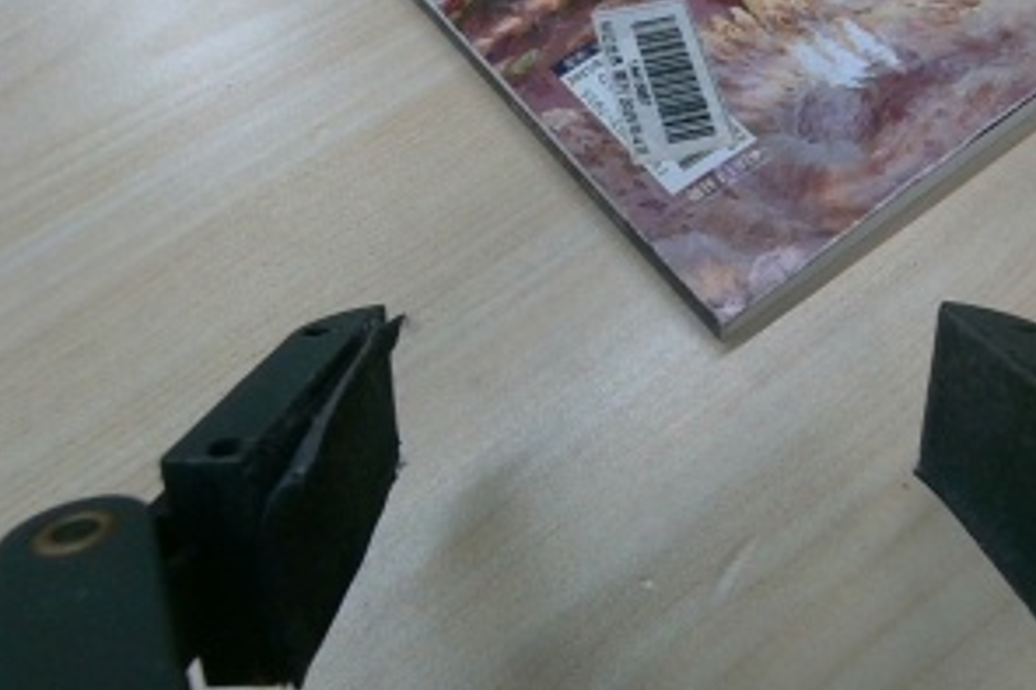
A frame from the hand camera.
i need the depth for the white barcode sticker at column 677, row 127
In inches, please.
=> That's 5.6 inches.
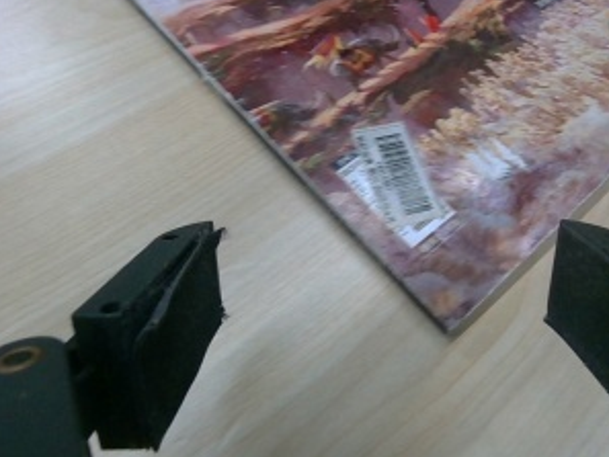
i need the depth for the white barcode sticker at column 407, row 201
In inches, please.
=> That's 5.6 inches.
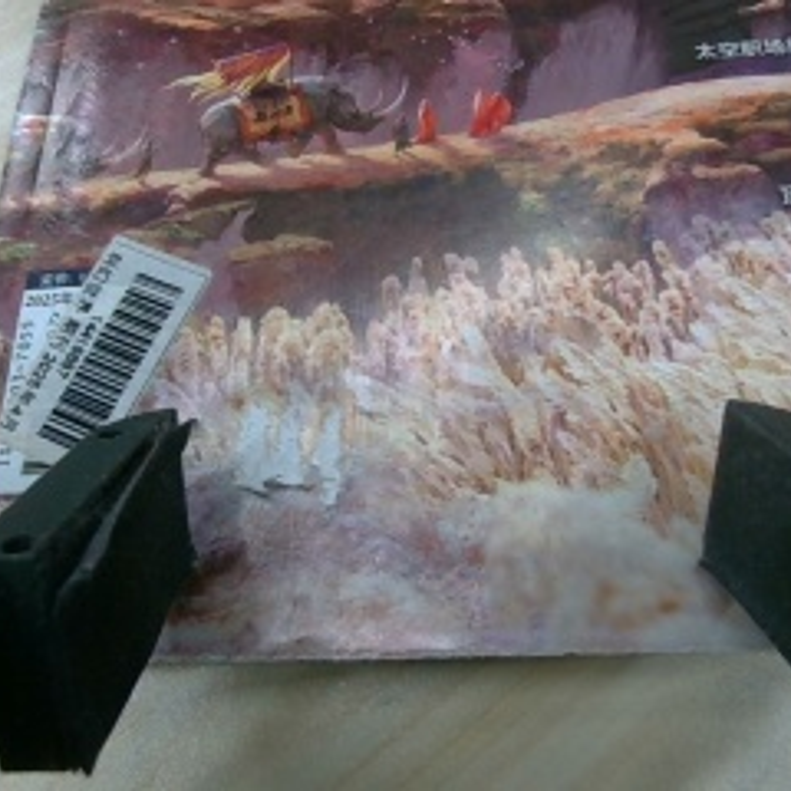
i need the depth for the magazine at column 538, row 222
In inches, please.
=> That's 4.5 inches.
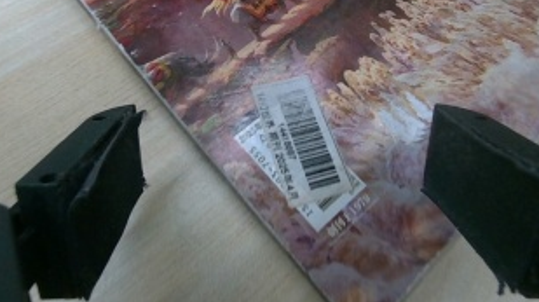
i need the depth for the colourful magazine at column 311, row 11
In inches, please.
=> That's 5.5 inches.
